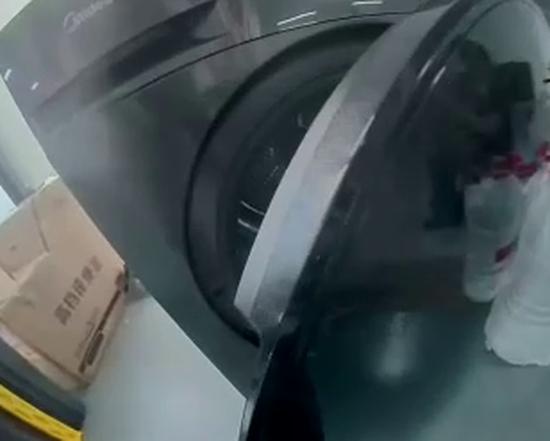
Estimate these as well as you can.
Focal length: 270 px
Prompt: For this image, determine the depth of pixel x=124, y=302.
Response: 51.1 inches

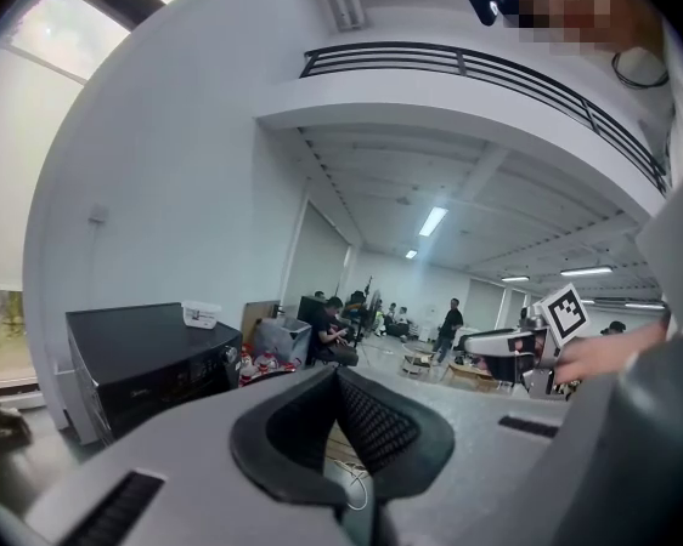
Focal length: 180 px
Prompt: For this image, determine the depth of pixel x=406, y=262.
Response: 229.6 inches

